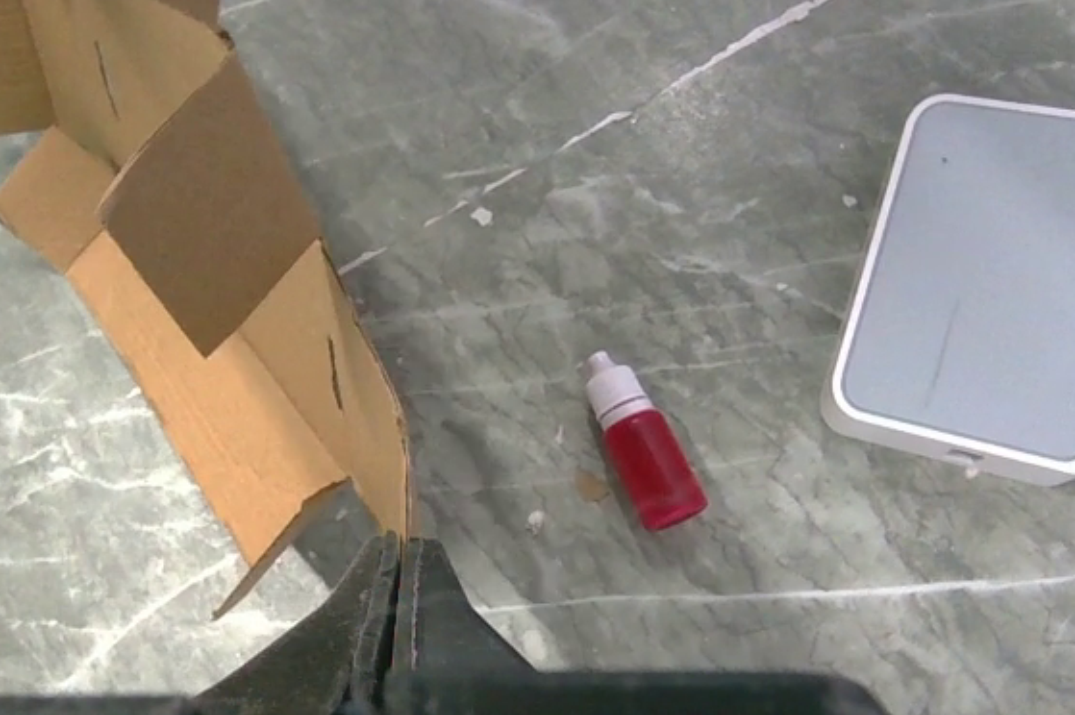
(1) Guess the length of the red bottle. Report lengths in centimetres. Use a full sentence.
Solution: The longest visible dimension of the red bottle is 6 cm.
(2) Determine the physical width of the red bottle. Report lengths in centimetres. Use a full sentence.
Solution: To fit around the red bottle, the fingers should spread 2 cm.
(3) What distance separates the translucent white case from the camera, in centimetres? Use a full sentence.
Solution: The depth of the translucent white case is 23 cm.
